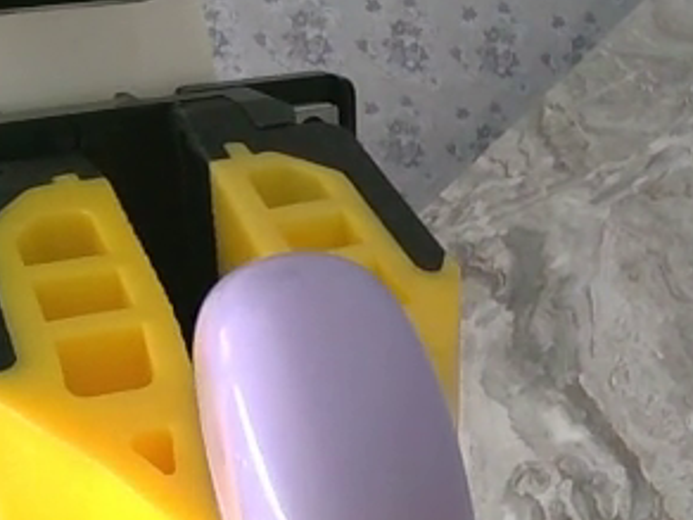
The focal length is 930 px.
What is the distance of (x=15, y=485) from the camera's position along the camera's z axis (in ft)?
0.340

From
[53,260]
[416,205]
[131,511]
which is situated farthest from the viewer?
[416,205]

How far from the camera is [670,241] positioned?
1.879 feet

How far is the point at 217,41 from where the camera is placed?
0.745 m

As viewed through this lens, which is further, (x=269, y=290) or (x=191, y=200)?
(x=191, y=200)

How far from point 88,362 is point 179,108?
60 mm

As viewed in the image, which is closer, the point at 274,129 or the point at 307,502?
the point at 307,502

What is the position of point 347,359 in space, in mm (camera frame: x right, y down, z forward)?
(0, 8, 79)

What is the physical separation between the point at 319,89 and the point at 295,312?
112mm

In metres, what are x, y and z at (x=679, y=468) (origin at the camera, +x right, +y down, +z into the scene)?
(0.168, 0.105, 0.464)

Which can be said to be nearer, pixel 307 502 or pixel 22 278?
pixel 307 502

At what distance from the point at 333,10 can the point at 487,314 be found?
291 millimetres

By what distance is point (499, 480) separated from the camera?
0.540 meters

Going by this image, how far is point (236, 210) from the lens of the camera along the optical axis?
133 millimetres

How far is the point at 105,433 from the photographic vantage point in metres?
0.099

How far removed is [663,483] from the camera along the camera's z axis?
0.466m

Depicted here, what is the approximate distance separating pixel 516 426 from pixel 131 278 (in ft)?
1.544

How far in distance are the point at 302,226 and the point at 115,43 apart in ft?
0.167

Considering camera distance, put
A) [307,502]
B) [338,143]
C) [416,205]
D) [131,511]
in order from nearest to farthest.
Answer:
[307,502], [131,511], [338,143], [416,205]

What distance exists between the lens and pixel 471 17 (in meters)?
0.801

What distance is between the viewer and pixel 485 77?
0.826 metres

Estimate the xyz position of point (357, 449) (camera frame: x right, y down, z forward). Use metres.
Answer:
(0.001, 0.015, 0.074)

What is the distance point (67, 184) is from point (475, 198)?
2.079 ft
